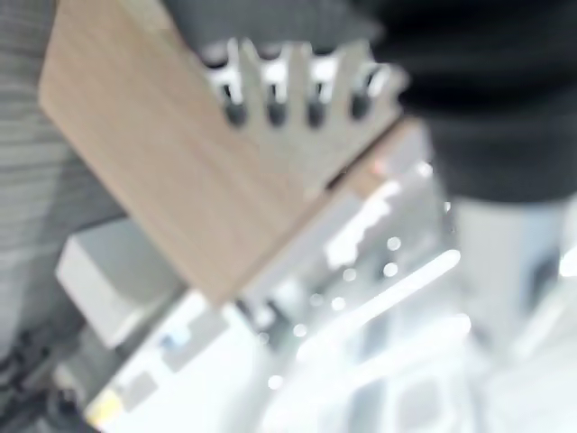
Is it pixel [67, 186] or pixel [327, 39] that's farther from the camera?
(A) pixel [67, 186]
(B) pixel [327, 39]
(A)

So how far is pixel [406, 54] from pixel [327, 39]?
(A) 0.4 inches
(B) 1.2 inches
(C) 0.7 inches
(B)

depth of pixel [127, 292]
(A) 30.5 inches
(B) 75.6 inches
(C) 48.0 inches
(C)

